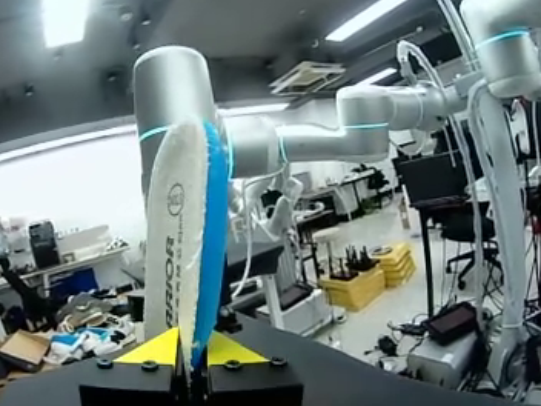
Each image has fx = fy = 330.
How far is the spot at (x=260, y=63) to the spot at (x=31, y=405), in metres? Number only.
5.87

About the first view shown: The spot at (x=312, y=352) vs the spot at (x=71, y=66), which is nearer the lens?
spot at (x=312, y=352)

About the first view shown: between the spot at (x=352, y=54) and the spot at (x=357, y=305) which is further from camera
spot at (x=352, y=54)

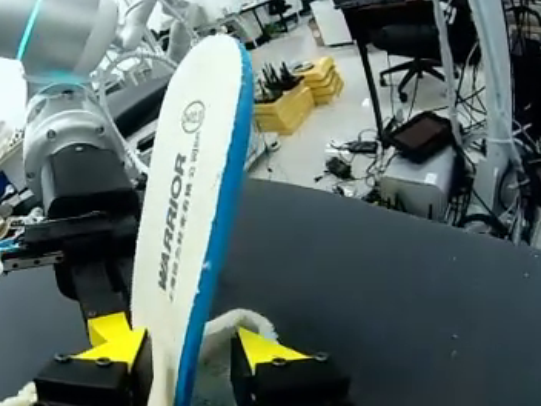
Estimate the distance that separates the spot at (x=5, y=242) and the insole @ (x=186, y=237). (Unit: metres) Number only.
1.30

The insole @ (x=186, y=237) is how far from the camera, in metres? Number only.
0.10

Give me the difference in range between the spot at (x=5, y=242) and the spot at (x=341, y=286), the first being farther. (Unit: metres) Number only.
0.71

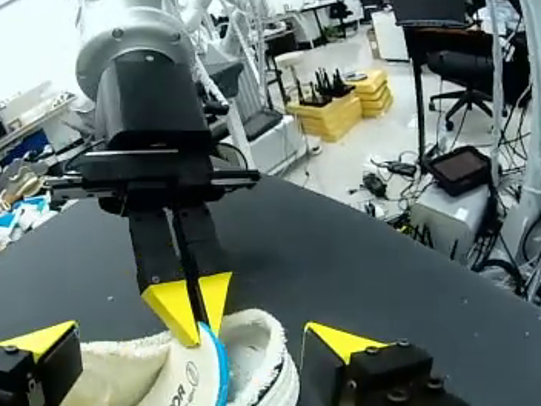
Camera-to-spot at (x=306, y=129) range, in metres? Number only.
2.27

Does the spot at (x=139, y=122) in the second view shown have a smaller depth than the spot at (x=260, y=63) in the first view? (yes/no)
yes

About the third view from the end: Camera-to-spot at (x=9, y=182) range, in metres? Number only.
3.65

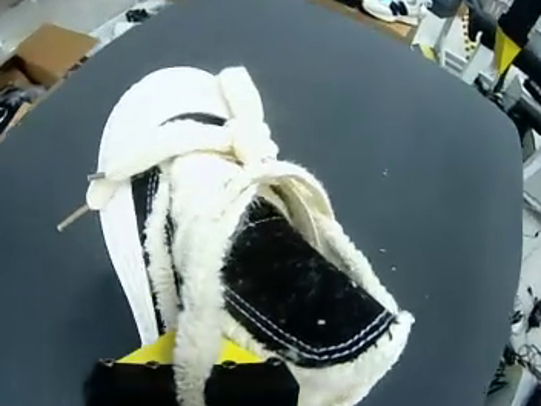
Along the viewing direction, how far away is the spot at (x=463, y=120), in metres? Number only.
0.44

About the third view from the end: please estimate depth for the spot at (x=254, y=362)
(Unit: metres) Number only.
0.09

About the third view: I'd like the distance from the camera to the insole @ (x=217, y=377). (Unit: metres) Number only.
0.13

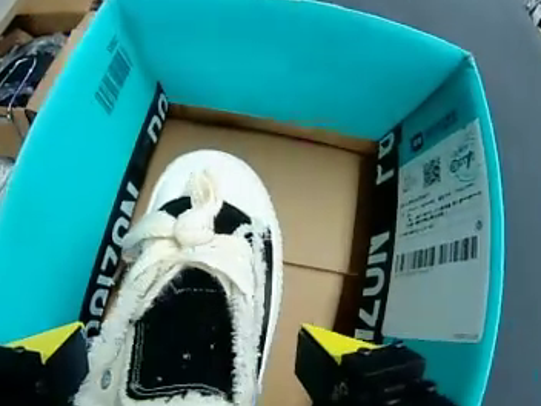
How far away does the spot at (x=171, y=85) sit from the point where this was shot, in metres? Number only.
0.23

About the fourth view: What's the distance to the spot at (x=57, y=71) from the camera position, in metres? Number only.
0.96

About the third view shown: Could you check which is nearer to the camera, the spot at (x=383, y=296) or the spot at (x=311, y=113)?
spot at (x=383, y=296)

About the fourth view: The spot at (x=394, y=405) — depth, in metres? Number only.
0.25

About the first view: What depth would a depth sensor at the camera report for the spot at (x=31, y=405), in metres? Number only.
0.44

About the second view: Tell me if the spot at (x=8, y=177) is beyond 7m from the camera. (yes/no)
no

